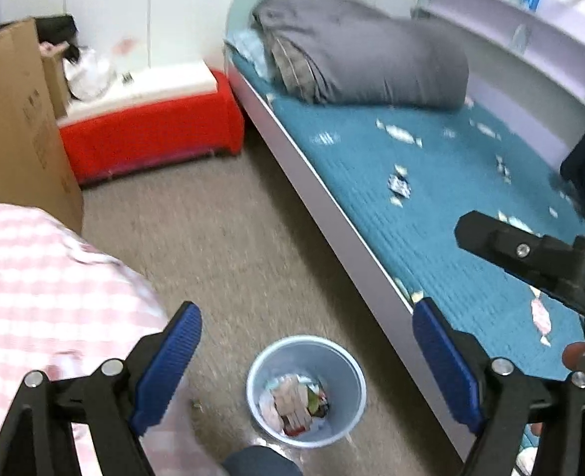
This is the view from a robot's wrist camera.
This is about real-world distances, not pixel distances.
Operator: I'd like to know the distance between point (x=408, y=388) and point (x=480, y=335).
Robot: roughly 431 mm
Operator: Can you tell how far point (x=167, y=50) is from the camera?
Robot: Close to 1139 mm.
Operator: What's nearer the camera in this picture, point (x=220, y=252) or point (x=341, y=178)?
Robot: Should be point (x=341, y=178).
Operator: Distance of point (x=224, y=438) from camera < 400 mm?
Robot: No.
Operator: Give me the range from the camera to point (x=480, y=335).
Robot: Its depth is about 493 mm.
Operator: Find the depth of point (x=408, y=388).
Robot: Around 822 mm.
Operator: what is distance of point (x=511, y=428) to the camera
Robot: Roughly 45 mm.
